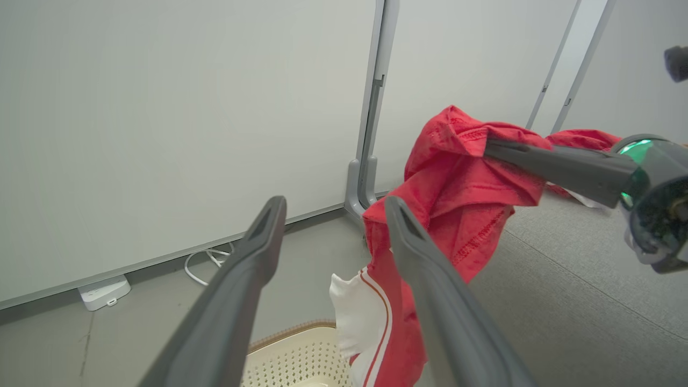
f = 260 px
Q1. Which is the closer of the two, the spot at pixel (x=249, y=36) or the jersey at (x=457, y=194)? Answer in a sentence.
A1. For the spot at pixel (x=249, y=36) versus the jersey at (x=457, y=194), closer to the camera is the jersey at (x=457, y=194).

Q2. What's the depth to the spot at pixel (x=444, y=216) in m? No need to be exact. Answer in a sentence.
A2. The range from the camera to the spot at pixel (x=444, y=216) is 0.18 m.

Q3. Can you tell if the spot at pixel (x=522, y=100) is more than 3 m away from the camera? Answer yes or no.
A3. no

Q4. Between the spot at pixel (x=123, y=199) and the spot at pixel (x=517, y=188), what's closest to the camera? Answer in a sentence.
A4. Between the spot at pixel (x=123, y=199) and the spot at pixel (x=517, y=188), the one closer to the camera is the spot at pixel (x=517, y=188).

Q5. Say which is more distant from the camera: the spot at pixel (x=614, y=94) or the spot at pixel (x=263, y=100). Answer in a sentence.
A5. Measured from the camera, the farther of the spot at pixel (x=614, y=94) and the spot at pixel (x=263, y=100) is the spot at pixel (x=614, y=94).

